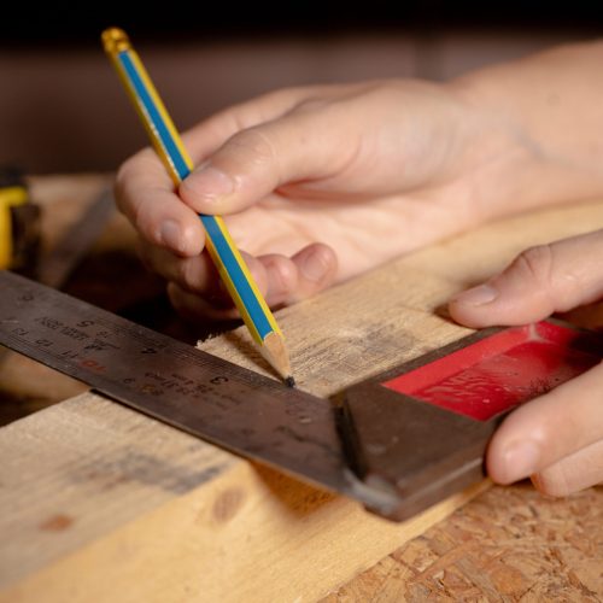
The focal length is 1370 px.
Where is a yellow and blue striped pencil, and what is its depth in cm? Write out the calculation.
Pixel: (211, 223)
Endpoints: (110, 30), (291, 382)
Span in the image = √((291 - 110)² + (382 - 30)²) = 396 px
Real span ≈ 15.5 cm
Depth = focal length × real span / span in the image = 1370 × 15.5 / 396 = 53.6 cm
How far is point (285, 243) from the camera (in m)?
0.633
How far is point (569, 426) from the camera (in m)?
0.449
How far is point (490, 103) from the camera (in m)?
0.666
